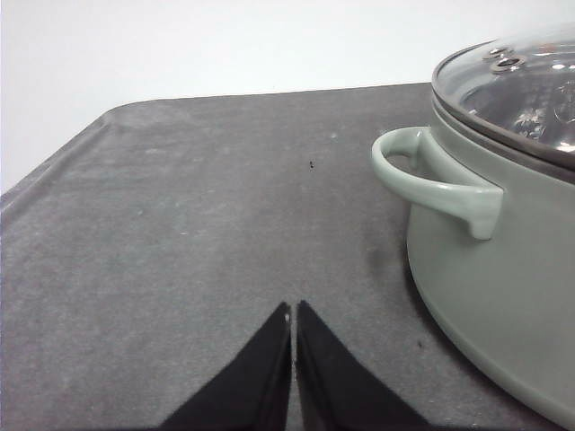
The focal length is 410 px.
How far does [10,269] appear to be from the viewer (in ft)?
1.16

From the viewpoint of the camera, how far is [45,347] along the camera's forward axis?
27.8 centimetres

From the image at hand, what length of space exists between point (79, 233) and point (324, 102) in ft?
1.39

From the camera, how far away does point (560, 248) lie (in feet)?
0.50

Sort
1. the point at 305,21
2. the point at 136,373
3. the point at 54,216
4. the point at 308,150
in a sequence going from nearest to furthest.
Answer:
1. the point at 136,373
2. the point at 54,216
3. the point at 308,150
4. the point at 305,21

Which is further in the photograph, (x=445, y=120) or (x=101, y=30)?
(x=101, y=30)

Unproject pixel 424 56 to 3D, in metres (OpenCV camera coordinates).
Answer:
(0.209, -0.265, 0.683)

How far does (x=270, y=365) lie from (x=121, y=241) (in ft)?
1.07

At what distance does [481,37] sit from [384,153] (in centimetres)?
58.3

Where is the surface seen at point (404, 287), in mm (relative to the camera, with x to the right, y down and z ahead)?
(77, 54, 300)

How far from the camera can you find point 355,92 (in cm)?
69.8

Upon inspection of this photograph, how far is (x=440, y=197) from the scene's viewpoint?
0.559ft

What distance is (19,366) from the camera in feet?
0.87

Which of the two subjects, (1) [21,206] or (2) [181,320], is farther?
(1) [21,206]

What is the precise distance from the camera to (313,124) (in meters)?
0.59

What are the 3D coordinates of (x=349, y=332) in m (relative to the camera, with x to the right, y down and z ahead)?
(0.033, 0.078, 0.269)

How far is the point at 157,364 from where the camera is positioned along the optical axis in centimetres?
26.1

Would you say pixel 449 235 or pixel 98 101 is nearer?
pixel 449 235

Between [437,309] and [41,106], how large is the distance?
787 mm

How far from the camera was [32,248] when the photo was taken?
1.235 feet

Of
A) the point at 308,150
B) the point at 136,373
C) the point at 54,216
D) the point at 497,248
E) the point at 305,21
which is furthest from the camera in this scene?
the point at 305,21

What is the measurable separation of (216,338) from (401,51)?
1.916ft

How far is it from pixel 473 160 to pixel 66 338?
0.28 meters
